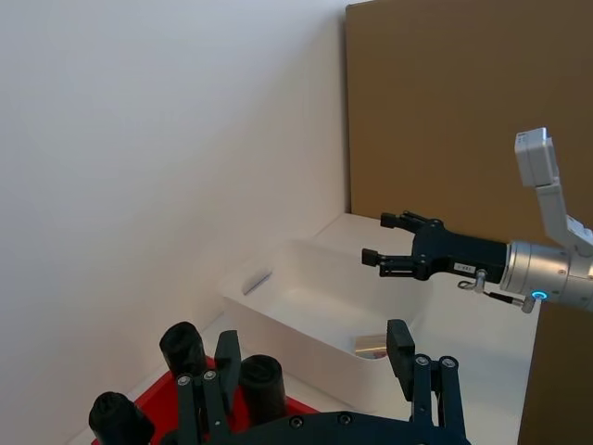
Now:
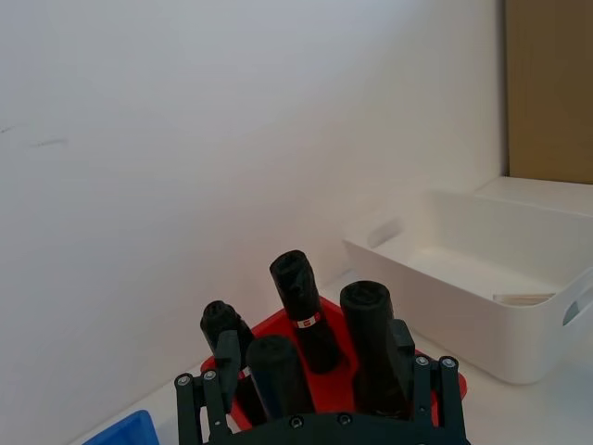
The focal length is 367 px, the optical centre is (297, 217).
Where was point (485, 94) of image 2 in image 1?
[334, 144]
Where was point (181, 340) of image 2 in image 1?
[43, 427]
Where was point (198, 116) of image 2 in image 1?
[67, 181]
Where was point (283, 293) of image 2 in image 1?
[173, 367]
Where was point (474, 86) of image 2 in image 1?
[326, 138]
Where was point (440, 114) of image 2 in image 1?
[299, 163]
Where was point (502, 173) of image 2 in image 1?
[346, 208]
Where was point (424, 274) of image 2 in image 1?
[300, 332]
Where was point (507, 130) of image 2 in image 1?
[349, 173]
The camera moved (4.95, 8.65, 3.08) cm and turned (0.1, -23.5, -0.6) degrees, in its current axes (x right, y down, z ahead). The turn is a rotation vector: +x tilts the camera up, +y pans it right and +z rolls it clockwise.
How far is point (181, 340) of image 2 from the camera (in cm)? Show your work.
Same point in image 1: (43, 427)
Lens distortion: small
Corrected for the turn = (43, 427) rotated by (-0.1, 23.5, 0.6) degrees = (223, 392)
Parallax in y = 392 - 340 = 52 px
Pixels from centre = 392 - 217 = 175 px
Depth = (focal length × move down - pixels from centre × move ahead) / parallax = (367 × 8.65 - 175 × 3.08) / 52 = (3174.55 - 539) / 52 = 2635.55 / 52 = 50.7 cm
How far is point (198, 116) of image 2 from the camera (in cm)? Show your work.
Same point in image 1: (67, 181)
Lens distortion: small
Corrected for the turn = (67, 181) rotated by (-0.1, 23.5, 0.6) degrees = (242, 185)
Parallax in y = 185 - 116 = 69 px
Pixels from centre = 185 - 217 = -32 px
Depth = (focal length × move down - pixels from centre × move ahead) / parallax = (367 × 8.65 - (-32) × 3.08) / 69 = (3174.55 - (-98.56)) / 69 = 3273.11 / 69 = 47.4 cm
